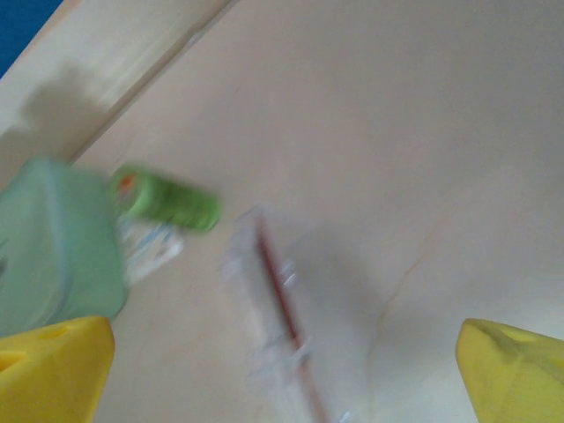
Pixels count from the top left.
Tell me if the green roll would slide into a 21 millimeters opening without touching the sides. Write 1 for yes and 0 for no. 0
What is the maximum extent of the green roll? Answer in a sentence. It measures roughly 114 millimeters.
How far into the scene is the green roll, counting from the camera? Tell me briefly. Depth: 319 millimeters.
